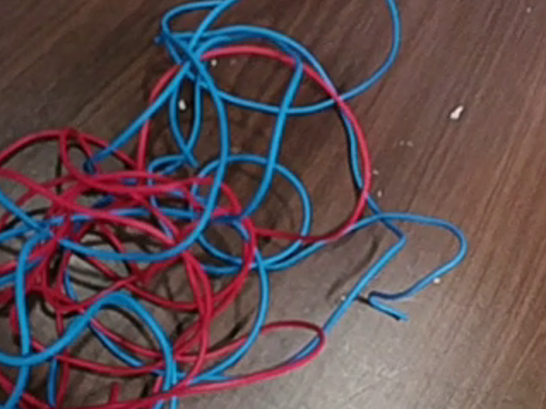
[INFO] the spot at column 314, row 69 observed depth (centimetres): 22.2
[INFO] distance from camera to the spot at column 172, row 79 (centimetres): 18.7
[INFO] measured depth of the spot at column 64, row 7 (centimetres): 19.2
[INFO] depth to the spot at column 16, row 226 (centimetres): 16.7
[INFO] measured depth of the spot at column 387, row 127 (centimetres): 23.1
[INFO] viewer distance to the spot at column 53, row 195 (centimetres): 16.0
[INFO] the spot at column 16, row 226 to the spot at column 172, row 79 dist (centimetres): 7.0
